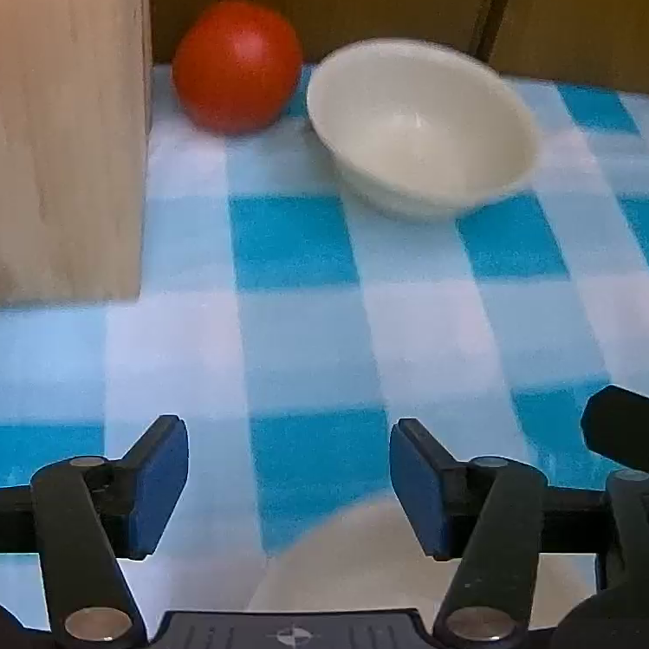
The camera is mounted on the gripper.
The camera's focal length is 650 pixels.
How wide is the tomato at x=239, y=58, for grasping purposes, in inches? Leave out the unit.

2.4

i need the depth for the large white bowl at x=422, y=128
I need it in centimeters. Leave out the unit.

34.2

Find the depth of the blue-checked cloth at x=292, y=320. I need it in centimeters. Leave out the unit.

27.9

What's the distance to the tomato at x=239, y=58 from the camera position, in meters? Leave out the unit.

0.301

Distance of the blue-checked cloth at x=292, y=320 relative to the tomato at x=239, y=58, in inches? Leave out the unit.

5.1

